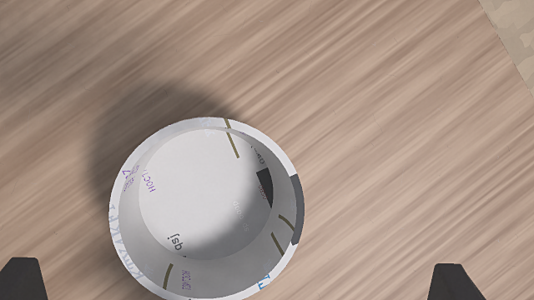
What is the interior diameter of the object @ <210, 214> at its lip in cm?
~10.2 cm
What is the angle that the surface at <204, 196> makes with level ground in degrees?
~0 deg
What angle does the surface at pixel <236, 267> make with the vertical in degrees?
~8 deg
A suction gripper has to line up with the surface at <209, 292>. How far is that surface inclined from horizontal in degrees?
~89 deg
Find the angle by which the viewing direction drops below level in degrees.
~79 deg
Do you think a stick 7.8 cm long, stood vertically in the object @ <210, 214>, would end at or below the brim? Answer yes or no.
no
